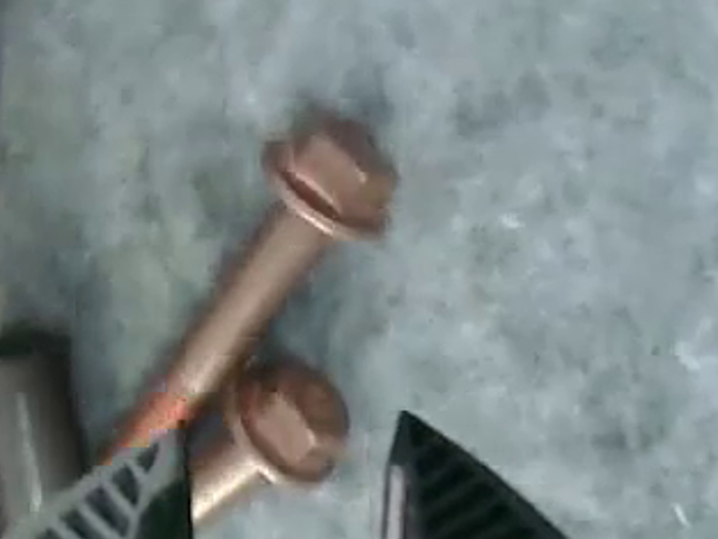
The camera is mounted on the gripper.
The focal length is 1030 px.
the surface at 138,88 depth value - 155 millimetres
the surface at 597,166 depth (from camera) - 145 millimetres
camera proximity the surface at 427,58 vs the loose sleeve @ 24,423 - The surface at 427,58
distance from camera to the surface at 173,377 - 166 millimetres
